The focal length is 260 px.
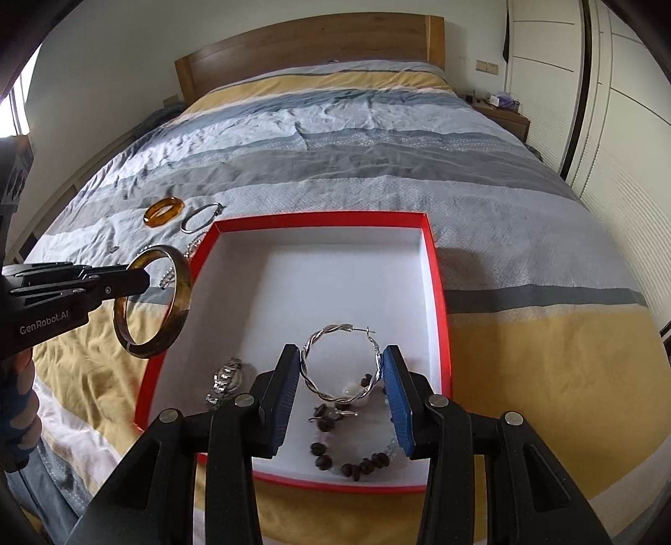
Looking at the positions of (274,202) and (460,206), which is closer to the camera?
(460,206)

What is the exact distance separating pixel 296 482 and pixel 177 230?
1.133 ft

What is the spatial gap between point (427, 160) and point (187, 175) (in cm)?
46.3

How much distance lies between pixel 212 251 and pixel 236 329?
0.285 feet

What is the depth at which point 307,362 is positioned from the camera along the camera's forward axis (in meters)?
0.180

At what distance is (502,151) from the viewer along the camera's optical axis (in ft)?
1.280

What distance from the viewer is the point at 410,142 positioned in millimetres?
417

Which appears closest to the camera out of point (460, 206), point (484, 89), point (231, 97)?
point (460, 206)

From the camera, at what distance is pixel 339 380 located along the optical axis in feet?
0.555

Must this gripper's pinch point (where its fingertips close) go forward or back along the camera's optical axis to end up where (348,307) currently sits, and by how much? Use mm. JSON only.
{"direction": "forward", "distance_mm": 76}

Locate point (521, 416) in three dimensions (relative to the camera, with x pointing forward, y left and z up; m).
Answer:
(0.063, -0.060, -0.044)

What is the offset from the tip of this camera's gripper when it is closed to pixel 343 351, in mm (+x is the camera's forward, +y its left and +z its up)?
(53, 0, -11)

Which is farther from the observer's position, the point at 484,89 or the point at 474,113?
the point at 484,89

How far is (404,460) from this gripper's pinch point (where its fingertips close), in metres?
0.081

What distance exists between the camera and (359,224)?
8.80 inches

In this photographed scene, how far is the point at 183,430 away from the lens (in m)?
0.061

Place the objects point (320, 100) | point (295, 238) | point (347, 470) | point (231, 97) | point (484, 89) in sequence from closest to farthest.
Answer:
point (347, 470)
point (295, 238)
point (320, 100)
point (231, 97)
point (484, 89)

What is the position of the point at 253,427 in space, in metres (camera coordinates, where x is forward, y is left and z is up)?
(0.067, 0.027, -0.043)

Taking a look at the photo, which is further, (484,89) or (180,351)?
(484,89)

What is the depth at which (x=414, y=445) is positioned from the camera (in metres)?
0.062

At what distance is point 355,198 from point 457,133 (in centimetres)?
37.9

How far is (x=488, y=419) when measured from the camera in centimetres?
6.8

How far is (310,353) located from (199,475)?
0.127 meters

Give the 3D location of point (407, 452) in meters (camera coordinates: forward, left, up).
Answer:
(0.065, -0.020, -0.050)

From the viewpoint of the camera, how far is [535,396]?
0.436 ft

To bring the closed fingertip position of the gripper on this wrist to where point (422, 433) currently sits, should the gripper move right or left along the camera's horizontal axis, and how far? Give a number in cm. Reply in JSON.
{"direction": "right", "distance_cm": 2.3}

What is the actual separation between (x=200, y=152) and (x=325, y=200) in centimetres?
49.0
